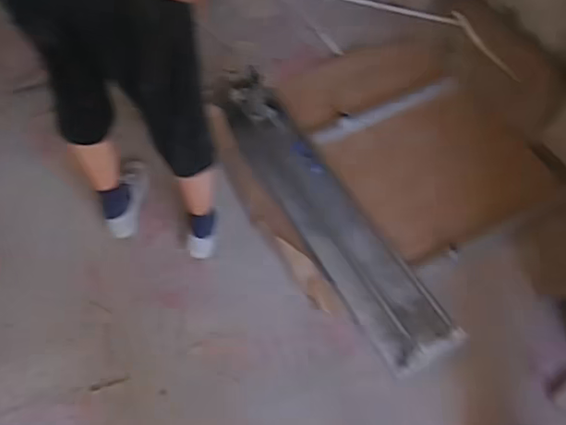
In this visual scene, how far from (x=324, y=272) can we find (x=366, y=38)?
86.0 centimetres

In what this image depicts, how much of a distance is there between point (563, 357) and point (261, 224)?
76.6 centimetres

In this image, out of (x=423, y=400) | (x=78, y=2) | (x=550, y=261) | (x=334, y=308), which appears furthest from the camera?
(x=550, y=261)

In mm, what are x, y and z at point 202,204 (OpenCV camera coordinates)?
(-205, -20, 1427)

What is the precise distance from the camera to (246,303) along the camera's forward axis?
4.519 ft

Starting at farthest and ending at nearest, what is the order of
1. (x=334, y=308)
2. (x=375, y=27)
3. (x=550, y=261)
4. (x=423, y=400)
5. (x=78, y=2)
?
(x=375, y=27)
(x=550, y=261)
(x=334, y=308)
(x=423, y=400)
(x=78, y=2)

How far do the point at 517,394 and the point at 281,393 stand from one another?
51.3cm

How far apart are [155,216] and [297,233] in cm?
37.0

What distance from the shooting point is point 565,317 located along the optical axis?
1.352 metres

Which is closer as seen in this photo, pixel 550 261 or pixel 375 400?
pixel 375 400

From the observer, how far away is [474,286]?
1348 mm

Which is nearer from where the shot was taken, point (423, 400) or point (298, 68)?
point (423, 400)

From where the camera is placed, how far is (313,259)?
4.643 feet

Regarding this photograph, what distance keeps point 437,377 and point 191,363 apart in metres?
0.550

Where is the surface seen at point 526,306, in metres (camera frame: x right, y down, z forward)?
(0.567, 0.219, 1.364)

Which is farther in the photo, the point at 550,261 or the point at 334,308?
the point at 550,261

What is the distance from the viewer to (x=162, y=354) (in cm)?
131.7

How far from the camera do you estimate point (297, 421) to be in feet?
4.162

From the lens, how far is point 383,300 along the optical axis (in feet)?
4.432

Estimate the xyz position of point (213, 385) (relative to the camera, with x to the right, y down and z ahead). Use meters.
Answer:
(-0.161, 0.401, 1.299)

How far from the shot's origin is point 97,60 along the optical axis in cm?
103.9

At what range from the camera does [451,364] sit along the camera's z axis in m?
1.239

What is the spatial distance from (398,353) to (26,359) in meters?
0.852
